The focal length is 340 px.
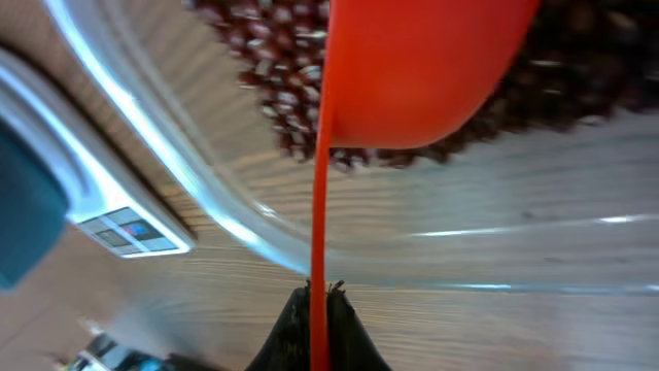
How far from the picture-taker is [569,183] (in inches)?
4.98

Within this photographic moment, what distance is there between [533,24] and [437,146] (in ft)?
0.12

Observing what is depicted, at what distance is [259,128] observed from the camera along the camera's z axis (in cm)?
18.0

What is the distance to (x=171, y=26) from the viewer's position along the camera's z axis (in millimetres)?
163

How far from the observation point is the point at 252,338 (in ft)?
1.31

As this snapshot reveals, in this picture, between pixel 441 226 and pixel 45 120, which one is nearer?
pixel 441 226

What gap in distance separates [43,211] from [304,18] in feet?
0.82

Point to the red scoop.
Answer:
[412,72]

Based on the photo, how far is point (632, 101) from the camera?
7.2 cm

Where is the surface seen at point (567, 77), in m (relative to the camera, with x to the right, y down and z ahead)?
(0.056, -0.025, 0.077)

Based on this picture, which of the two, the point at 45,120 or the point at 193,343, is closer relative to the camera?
the point at 45,120

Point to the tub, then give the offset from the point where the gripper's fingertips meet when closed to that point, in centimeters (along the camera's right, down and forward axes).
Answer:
[155,145], offset (-4.8, -4.6, -0.1)

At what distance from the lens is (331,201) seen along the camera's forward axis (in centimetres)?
19.1

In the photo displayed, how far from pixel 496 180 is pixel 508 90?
2.47 inches

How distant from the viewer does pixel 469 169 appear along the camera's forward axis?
141 millimetres

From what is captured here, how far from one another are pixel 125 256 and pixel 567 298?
39.7 centimetres

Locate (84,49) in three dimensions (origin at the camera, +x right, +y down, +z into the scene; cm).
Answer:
(-5.9, -3.3, 8.0)

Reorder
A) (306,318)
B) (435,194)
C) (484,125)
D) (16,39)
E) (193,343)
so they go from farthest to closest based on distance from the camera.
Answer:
(193,343) → (16,39) → (435,194) → (484,125) → (306,318)

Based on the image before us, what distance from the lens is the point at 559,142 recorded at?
119 mm
